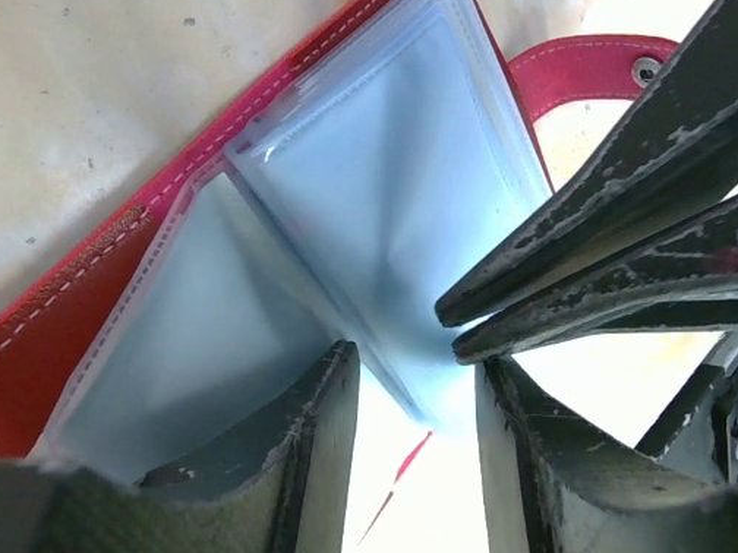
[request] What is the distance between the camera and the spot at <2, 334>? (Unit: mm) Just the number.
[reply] 106
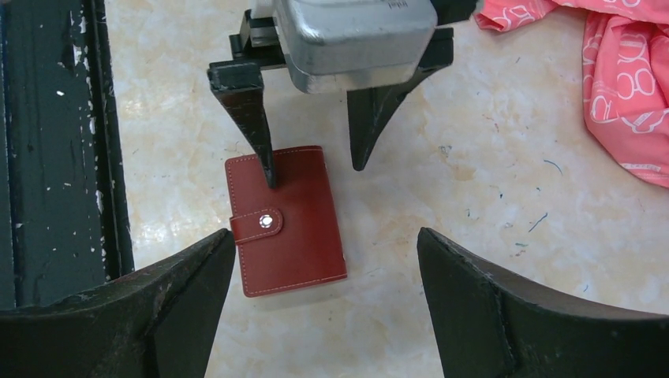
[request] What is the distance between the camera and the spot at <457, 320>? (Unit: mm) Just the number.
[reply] 104
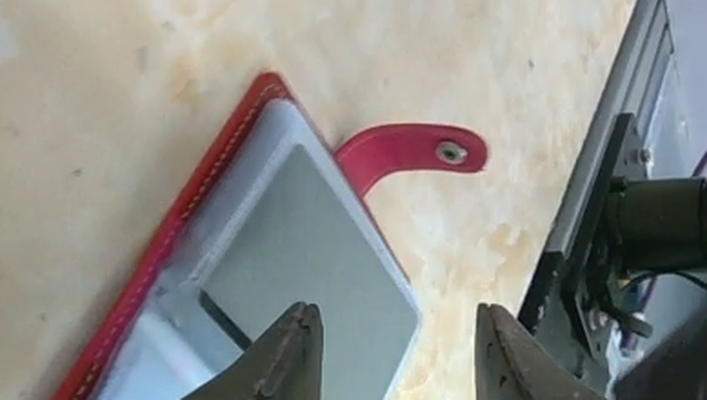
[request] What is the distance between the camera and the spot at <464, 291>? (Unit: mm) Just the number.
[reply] 346
